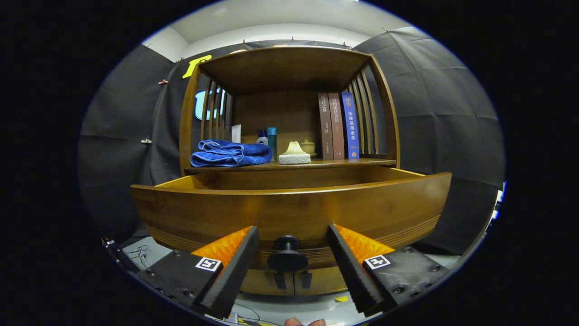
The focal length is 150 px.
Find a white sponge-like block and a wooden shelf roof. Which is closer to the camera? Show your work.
White sponge-like block: pixel (294, 160), depth: about 32.4 cm
Wooden shelf roof: pixel (285, 68), depth: about 40.5 cm
Depths: 32.4 < 40.5
Closer to the camera: white sponge-like block
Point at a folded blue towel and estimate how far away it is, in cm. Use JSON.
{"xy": [228, 153], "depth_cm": 31.6}
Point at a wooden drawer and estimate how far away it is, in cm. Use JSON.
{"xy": [289, 206], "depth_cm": 13.8}
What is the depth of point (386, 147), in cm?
87.4
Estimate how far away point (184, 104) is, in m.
0.29
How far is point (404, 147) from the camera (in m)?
0.73
